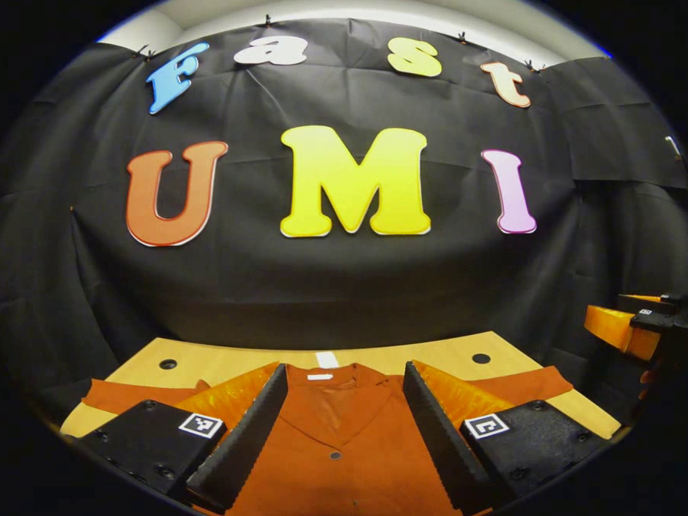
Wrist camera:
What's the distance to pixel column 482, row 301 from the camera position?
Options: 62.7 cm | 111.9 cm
62.7 cm
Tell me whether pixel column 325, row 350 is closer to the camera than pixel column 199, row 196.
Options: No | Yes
No
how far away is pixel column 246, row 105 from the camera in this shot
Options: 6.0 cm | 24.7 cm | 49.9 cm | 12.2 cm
49.9 cm
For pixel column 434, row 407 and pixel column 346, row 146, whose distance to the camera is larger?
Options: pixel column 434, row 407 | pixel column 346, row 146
pixel column 346, row 146
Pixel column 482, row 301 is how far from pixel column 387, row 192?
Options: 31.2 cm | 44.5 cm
44.5 cm
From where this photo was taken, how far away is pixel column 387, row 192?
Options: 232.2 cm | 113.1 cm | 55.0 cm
55.0 cm
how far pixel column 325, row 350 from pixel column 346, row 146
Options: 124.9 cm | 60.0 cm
60.0 cm
